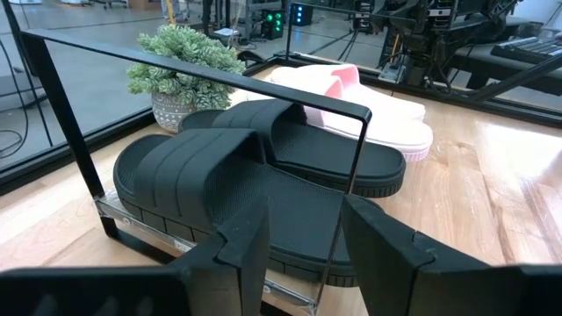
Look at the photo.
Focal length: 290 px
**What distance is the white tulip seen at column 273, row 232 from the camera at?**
not in frame

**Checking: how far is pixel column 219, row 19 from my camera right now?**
4674 mm

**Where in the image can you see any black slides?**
column 262, row 167

